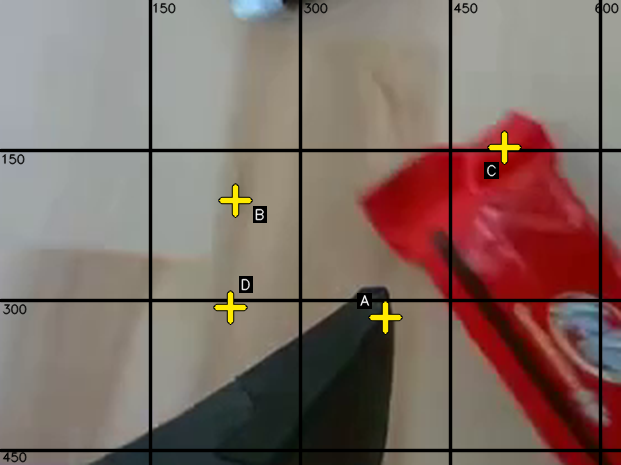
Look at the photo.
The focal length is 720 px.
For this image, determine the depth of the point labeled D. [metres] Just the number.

0.153

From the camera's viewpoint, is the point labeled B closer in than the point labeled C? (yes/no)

No.

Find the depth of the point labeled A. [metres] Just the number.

0.097

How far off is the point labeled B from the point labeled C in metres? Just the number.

0.057

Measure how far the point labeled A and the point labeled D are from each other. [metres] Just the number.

0.061

